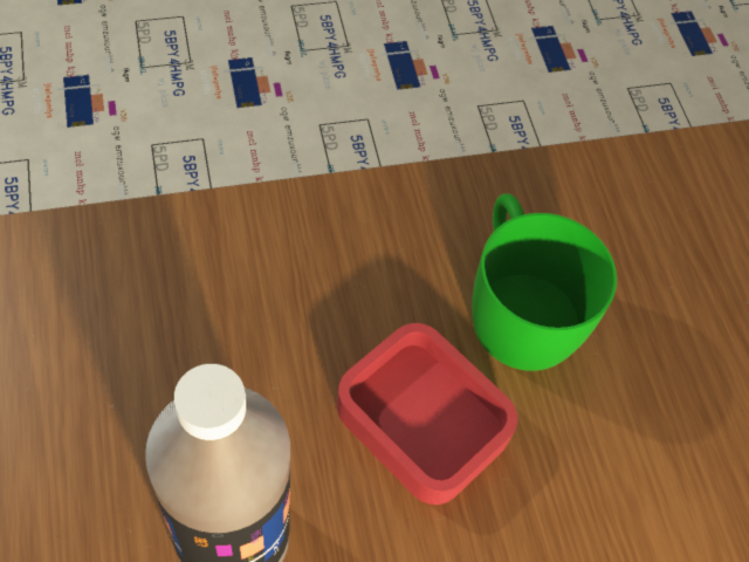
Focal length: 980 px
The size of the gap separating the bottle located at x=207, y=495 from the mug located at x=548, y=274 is 17.1 centimetres.
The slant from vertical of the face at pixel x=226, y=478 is 27°.
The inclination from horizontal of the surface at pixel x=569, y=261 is 85°.
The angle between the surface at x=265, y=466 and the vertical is 27°.
